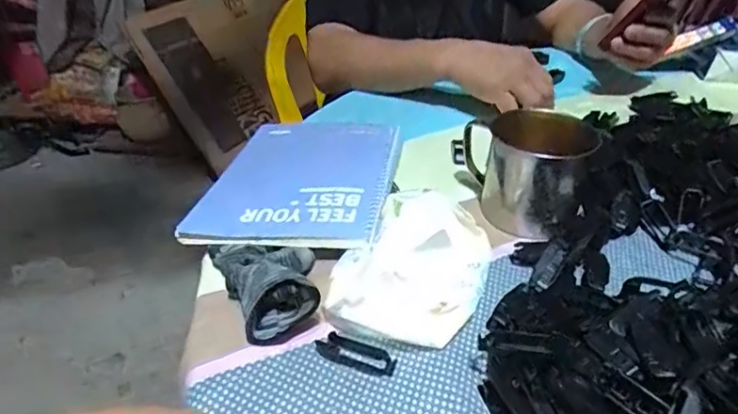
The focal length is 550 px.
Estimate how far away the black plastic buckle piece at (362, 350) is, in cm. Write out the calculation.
Edge pixels: (314, 340), (394, 369)
Real size: about 5.9 cm
Size in the image = sqrt((394 - 314)^2 + (369 - 340)^2) = 85 px
Depth = focal length * real size / size in the image = 550 * 5.9 / 85 = 38.2 cm
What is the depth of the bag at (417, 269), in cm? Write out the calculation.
Edge pixels: (458, 203), (355, 336)
Real size: about 13.1 cm
Size in the image = sqrt((458 - 355)^2 + (336 - 203)^2) = 168 px
Depth = focal length * real size / size in the image = 550 * 13.1 / 168 = 42.9 cm
